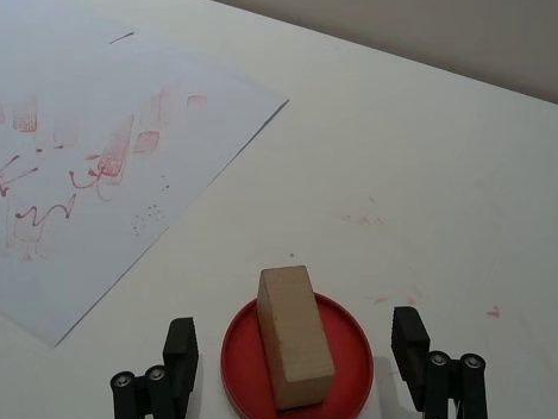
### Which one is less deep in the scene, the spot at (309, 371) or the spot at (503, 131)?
The spot at (309, 371)

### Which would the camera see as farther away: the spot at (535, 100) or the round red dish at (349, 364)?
The spot at (535, 100)

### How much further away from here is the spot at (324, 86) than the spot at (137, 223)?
Around 91 mm

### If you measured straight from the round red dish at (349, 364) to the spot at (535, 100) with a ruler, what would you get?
Around 280 mm

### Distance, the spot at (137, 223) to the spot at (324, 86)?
Around 172 mm

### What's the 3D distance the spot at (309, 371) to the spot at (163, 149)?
Around 171 mm

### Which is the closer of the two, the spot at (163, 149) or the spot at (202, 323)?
The spot at (202, 323)

